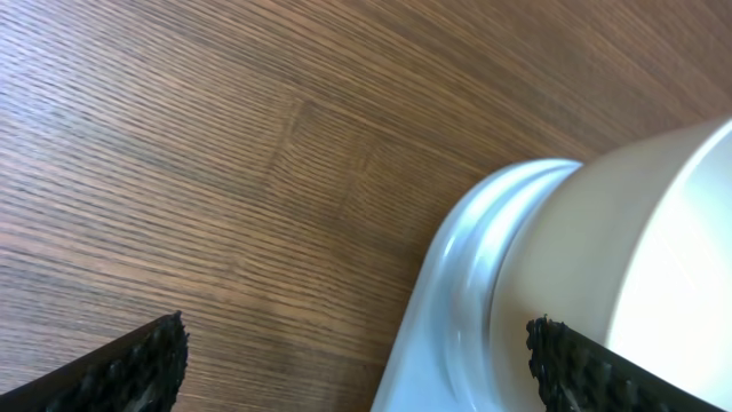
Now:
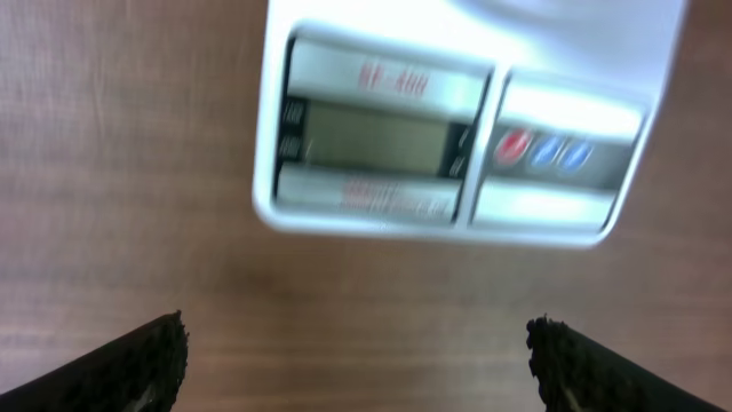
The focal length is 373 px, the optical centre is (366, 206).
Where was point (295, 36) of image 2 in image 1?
out of view
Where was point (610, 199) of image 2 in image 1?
out of view
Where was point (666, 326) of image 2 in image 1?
out of view
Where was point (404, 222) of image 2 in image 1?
out of view
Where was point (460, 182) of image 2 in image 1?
out of view
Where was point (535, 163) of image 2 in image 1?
out of view
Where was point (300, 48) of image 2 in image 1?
out of view
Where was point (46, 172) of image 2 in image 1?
out of view
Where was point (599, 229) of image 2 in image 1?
out of view
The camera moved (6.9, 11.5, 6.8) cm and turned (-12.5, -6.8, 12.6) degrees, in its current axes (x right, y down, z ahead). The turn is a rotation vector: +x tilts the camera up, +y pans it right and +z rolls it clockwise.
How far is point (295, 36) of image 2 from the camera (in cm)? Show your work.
In image 1: out of view, so can't triangulate
Depth by eye ≈ 10.7 cm
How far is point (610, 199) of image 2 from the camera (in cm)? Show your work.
In image 1: out of view, so can't triangulate
Depth by eye ≈ 15.4 cm
